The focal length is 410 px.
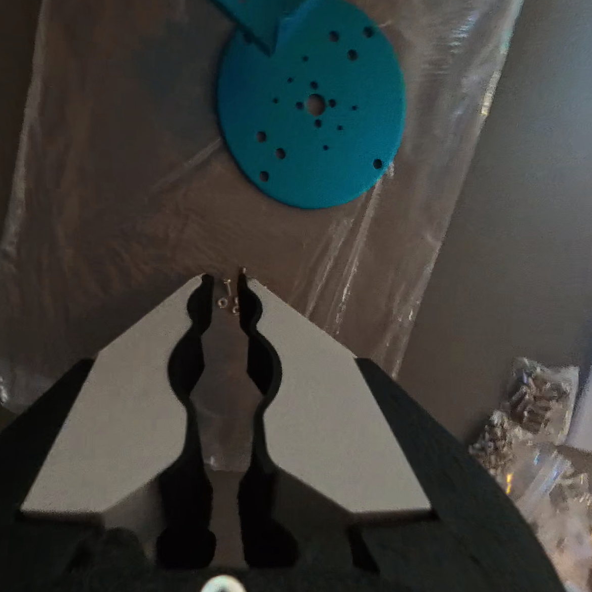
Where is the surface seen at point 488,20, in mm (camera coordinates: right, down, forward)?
(77, -115, 198)

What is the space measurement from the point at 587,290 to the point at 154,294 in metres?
0.218

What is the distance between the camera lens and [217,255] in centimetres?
16.4

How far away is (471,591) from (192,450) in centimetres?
4.5

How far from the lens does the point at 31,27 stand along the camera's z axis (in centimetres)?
13.2

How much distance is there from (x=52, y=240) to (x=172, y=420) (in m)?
0.104

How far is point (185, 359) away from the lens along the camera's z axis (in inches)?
3.76

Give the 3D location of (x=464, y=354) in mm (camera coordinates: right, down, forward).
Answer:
(78, 30, 214)

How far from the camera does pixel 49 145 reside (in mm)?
137

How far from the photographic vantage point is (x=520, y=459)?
0.731ft

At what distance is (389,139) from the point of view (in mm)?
186

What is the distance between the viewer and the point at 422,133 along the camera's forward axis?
0.192m

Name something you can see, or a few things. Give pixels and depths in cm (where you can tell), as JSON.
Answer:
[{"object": "blue round plate", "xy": [309, 117], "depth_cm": 17.1}, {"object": "clear plastic sheet", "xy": [113, 153]}]

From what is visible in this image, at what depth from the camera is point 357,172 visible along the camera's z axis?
0.595 feet
